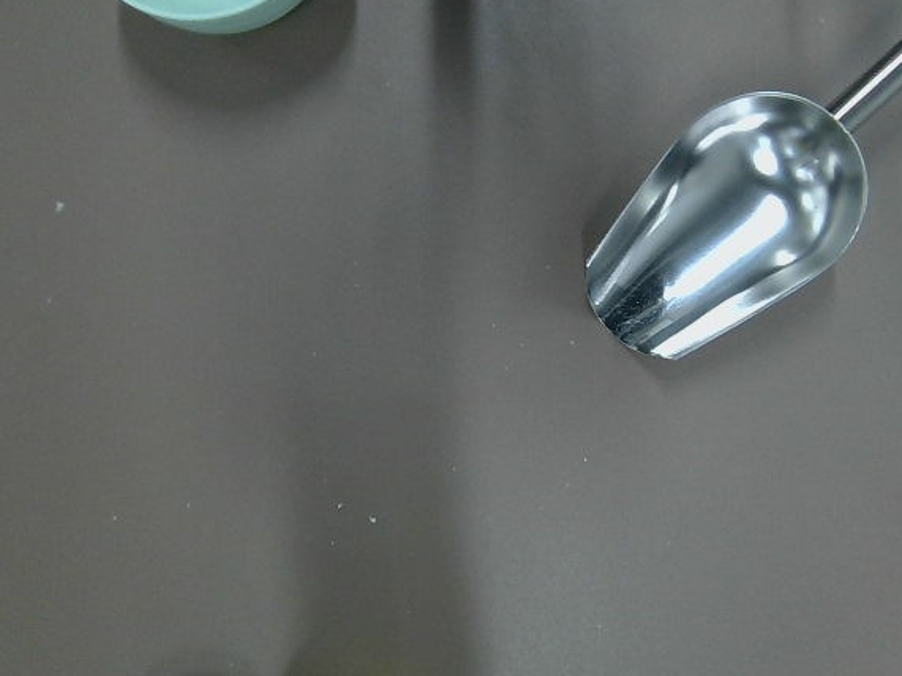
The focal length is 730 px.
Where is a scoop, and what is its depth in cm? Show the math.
Location: (727, 226)
Endpoints: (750, 94), (855, 234)
Size in pixels = sqrt((855 - 750)^2 + (234 - 94)^2) = 175 px
Physical size ≈ 8.6 cm
Depth = focal length * physical size / size in pixels = 730 * 8.6 / 175 = 35.9 cm
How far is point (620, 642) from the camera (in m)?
0.382
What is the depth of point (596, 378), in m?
0.391
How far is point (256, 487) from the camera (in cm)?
39.3
